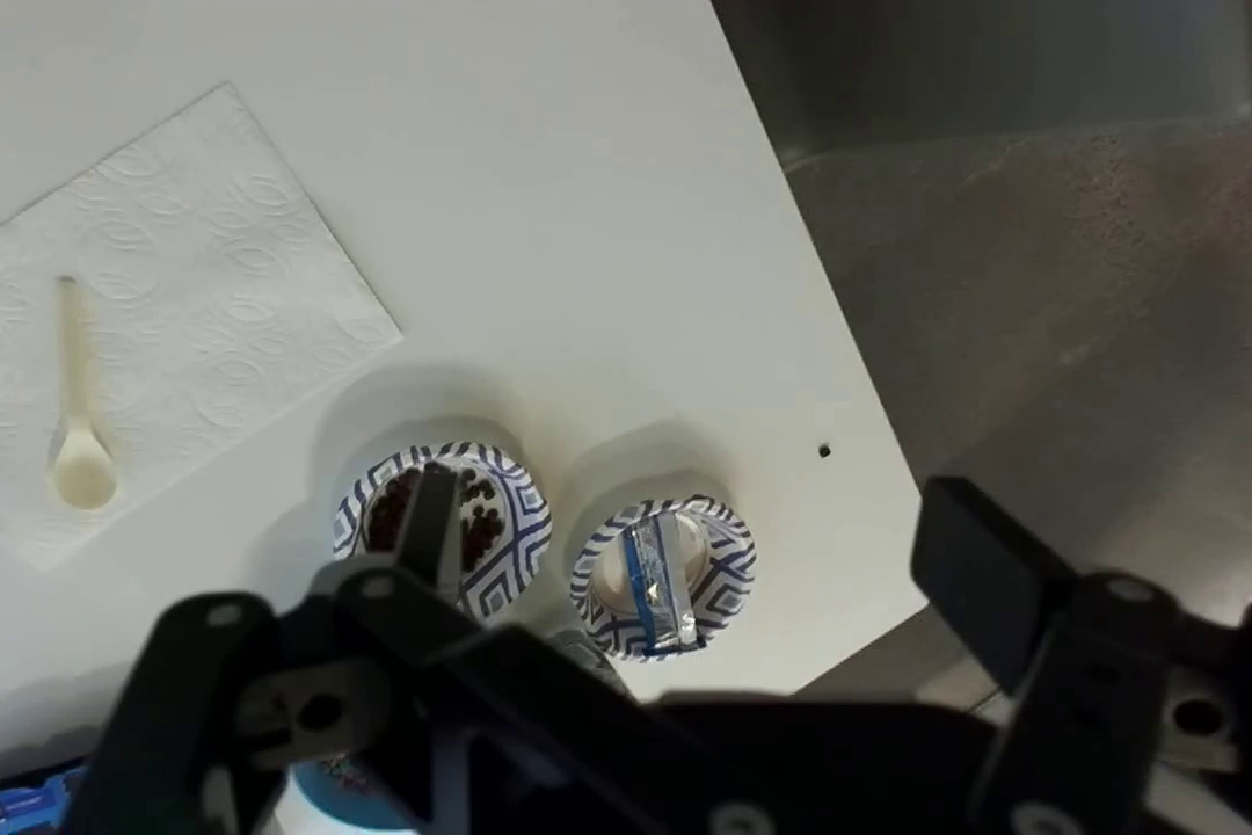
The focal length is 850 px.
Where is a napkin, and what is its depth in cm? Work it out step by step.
Pixel: (218, 302)
Edge pixels: (22, 212), (189, 471)
Apparent size = sqrt((189 - 22)**2 + (471 - 212)**2) = 308 px
Physical size ~ 18.1 cm
Depth = focal length * physical size / apparent size = 850 * 18.1 / 308 = 50.0 cm
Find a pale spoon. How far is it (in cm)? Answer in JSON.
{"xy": [85, 471], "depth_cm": 53.8}
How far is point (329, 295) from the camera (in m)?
0.54
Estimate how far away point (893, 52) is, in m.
0.94
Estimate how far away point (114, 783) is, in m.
0.08
